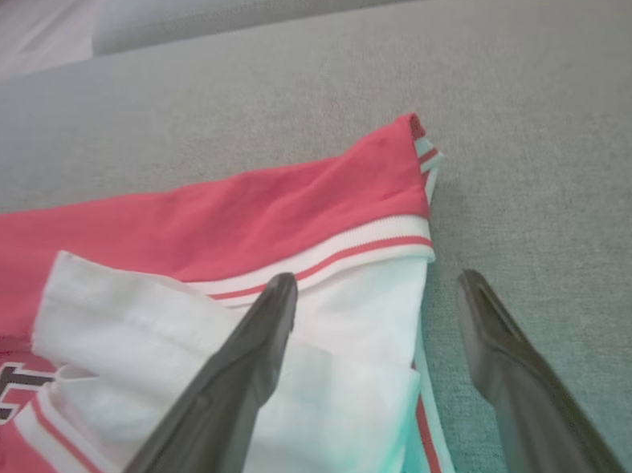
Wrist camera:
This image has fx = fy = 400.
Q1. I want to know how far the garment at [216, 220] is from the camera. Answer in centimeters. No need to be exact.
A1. ~18 cm

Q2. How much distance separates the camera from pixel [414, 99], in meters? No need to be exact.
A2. ~0.23 m

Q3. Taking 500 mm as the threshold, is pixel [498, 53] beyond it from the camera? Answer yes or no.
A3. No

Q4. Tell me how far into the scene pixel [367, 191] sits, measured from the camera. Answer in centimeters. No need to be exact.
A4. ~16 cm

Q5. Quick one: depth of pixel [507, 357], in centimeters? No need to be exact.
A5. ~8 cm

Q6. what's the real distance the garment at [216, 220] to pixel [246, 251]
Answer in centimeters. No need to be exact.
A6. ~2 cm

